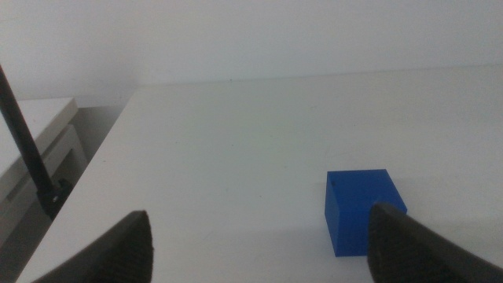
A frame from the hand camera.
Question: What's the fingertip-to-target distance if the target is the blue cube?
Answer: 191 mm

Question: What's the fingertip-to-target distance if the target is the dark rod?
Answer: 408 mm

